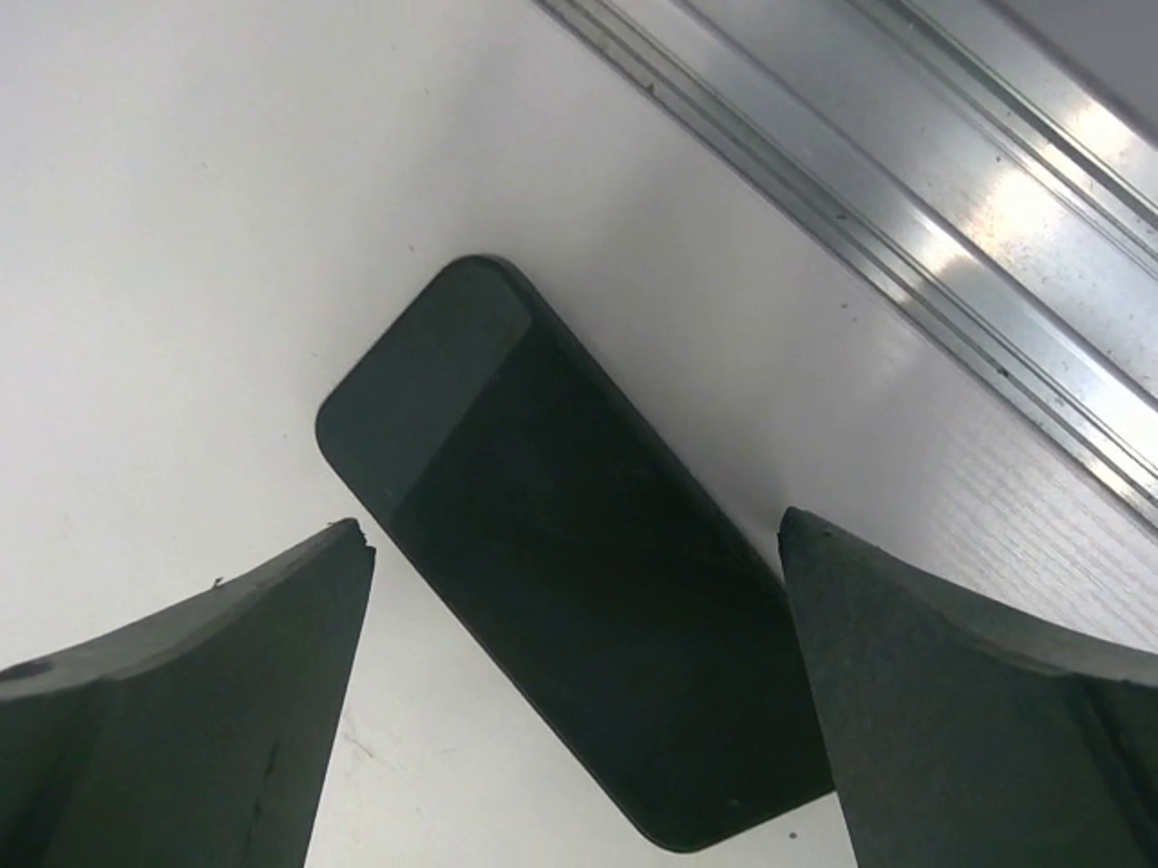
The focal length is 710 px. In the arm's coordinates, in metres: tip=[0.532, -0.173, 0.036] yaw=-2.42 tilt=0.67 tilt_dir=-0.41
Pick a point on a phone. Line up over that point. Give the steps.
Phone: at (561, 561)
Spot straight below the gripper: (592, 506)
Error right in the picture ≈ -0.008 m
Error up in the picture ≈ -0.015 m
Picture right, in the arm's axes = (cos(yaw), sin(yaw)) = (cos(-2.42), sin(-2.42)) = (-0.751, -0.661)
Picture up, in the arm's axes = (-sin(yaw), cos(yaw)) = (0.661, -0.751)
Move = error right * picture right + error up * picture up = -0.008 * (-0.751, -0.661) + (-0.015) * (0.661, -0.751) = (-0.004, 0.017) m
Target = tip + move = (0.532, -0.173) + (-0.004, 0.017) = (0.528, -0.156) m
Distance to move = sqrt((-0.004)^2 + 0.017^2) = 0.017 m
Lined up to begin with (within 0.02 m)? 0.017 < 0.02, so yes
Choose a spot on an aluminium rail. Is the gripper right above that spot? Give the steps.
Aluminium rail: at (871, 199)
Spot straight below the gripper: (592, 506)
Error right in the picture ≈ 0.053 m
Error up in the picture ≈ 0.065 m
Picture right, in the arm's axes = (cos(yaw), sin(yaw)) = (cos(-2.42), sin(-2.42)) = (-0.751, -0.661)
Picture up, in the arm's axes = (-sin(yaw), cos(yaw)) = (0.661, -0.751)
Move = error right * picture right + error up * picture up = 0.053 * (-0.751, -0.661) + 0.065 * (0.661, -0.751) = (0.003, -0.084) m
Target = tip + move = (0.532, -0.173) + (0.003, -0.084) = (0.535, -0.257) m
Distance to move = sqrt(0.003^2 + (-0.084)^2) = 0.084 m
Lined up (within 0.02 m)? 0.084 >= 0.02, so no
